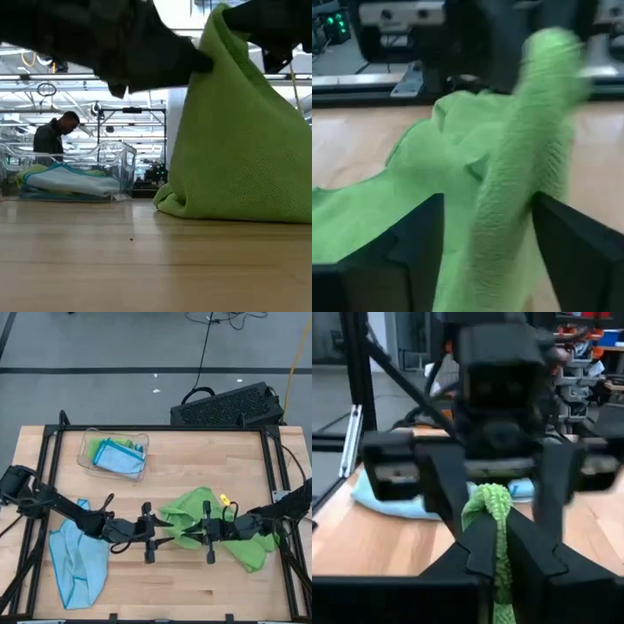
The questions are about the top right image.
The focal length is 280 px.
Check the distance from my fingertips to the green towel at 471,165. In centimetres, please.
21.3 cm
